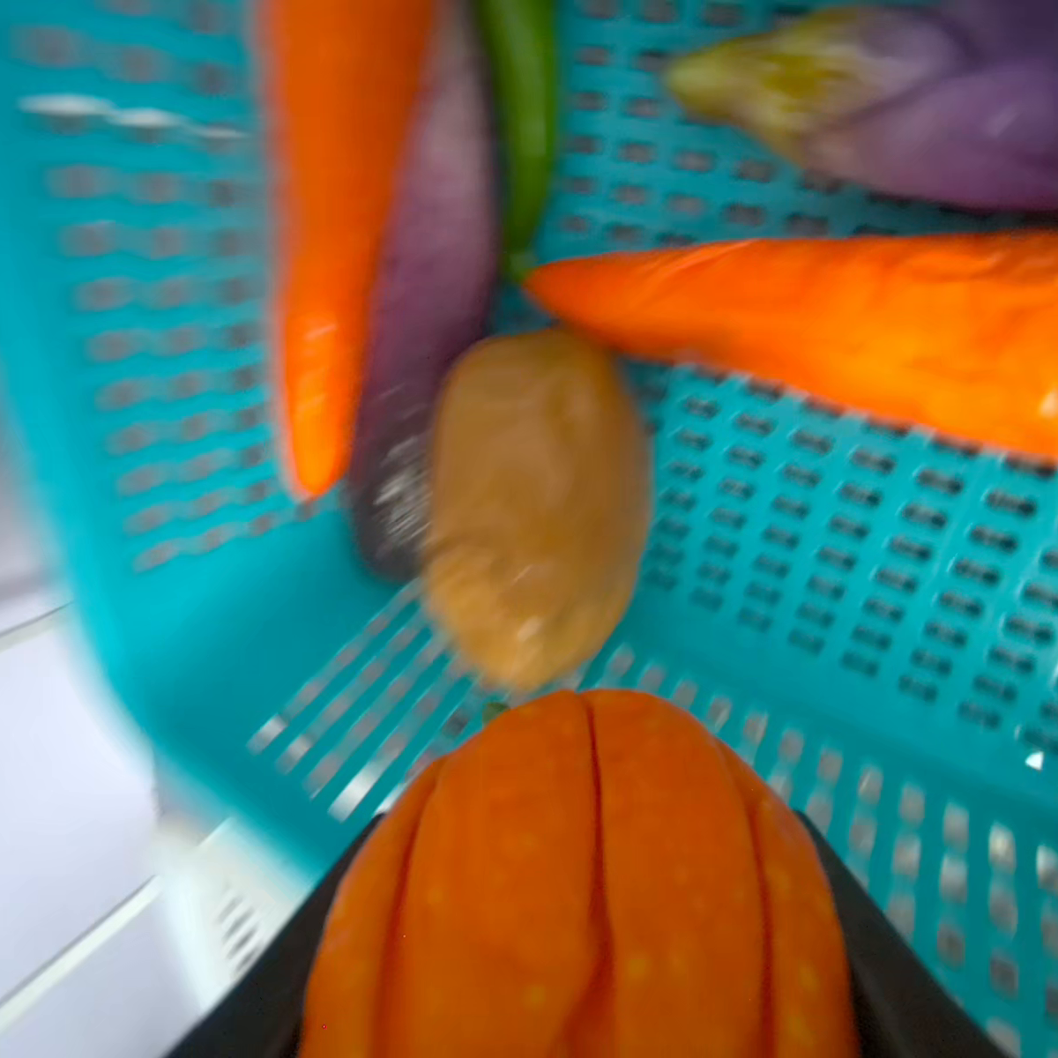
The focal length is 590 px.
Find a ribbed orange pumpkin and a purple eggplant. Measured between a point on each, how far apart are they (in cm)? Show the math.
Ribbed orange pumpkin: at (500, 957), depth ≈ 5.9 cm
Purple eggplant: at (435, 280), depth ≈ 15.5 cm
Gap across the image ≈ 10.2 cm
Depth gap = 15.5 - 5.9 = 9.6 cm
Distance = √(gap across the image² + depth gap²) = √(10.2² + 9.6²) = 14.0 cm
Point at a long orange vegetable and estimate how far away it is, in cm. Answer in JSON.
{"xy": [1041, 343], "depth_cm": 9.7}
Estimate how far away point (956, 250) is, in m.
0.105
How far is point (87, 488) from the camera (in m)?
0.143
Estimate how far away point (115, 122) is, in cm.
12.3
